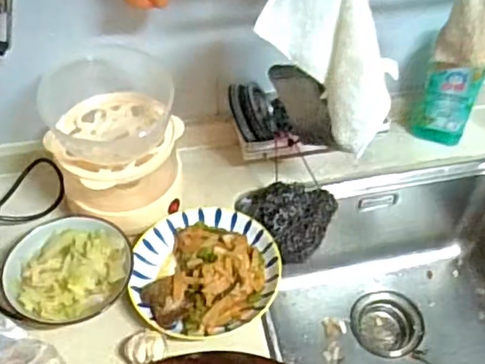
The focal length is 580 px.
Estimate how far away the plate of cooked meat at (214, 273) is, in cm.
67.9
